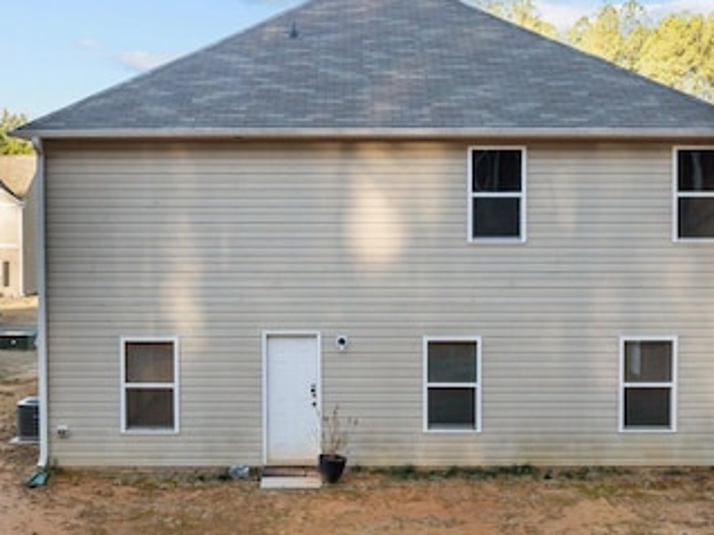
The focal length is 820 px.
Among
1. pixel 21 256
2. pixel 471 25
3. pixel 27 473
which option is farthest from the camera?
pixel 21 256

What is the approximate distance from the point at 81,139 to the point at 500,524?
7634 millimetres

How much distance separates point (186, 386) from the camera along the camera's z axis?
11.8 meters

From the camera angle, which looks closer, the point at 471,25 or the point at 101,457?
the point at 101,457

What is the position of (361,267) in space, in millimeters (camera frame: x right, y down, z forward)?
(61, -5, 11857)

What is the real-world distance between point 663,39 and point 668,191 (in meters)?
43.4

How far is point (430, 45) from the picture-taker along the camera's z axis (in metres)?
14.1

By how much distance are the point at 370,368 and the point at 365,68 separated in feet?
16.0

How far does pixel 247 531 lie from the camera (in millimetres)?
9540

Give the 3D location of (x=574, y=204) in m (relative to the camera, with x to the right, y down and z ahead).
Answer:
(3.13, -0.91, 11.90)

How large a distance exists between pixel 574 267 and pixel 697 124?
2.61 meters

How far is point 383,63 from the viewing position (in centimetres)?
1341

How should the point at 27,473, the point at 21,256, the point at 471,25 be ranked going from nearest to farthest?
the point at 27,473 < the point at 471,25 < the point at 21,256

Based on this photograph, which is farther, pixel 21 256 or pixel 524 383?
pixel 21 256

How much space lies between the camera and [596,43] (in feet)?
165

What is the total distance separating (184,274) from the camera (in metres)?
11.8

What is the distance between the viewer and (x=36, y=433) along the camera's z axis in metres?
13.2

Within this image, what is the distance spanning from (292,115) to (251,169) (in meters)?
0.96

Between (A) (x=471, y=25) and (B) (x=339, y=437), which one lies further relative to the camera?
(A) (x=471, y=25)

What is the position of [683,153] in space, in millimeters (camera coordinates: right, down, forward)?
(4727, -1658, 11967)

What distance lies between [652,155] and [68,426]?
365 inches

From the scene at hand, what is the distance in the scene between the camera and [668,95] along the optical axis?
12461mm

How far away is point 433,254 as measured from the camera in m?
11.9
